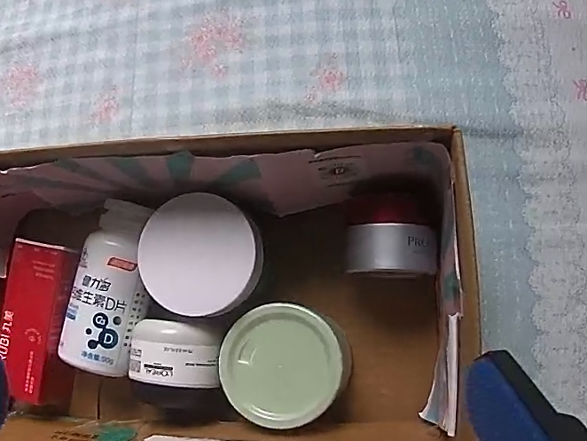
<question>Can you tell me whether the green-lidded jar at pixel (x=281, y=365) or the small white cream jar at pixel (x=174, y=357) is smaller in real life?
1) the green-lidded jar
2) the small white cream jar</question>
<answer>2)</answer>
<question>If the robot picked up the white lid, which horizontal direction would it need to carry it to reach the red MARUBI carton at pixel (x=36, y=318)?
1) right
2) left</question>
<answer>2)</answer>
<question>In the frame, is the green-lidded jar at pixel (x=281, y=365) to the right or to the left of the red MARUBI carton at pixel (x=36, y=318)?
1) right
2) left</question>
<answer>1)</answer>
